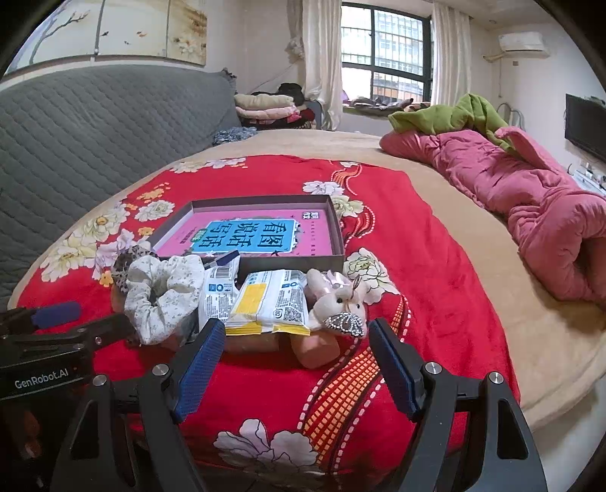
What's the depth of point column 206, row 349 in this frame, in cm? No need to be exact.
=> 9 centimetres.
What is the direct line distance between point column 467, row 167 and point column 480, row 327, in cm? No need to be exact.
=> 73 centimetres.
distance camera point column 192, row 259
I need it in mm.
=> 217 millimetres.
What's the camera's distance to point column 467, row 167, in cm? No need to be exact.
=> 65 centimetres.
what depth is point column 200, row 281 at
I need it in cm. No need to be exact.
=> 20 centimetres.
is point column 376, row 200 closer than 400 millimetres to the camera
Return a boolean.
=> False
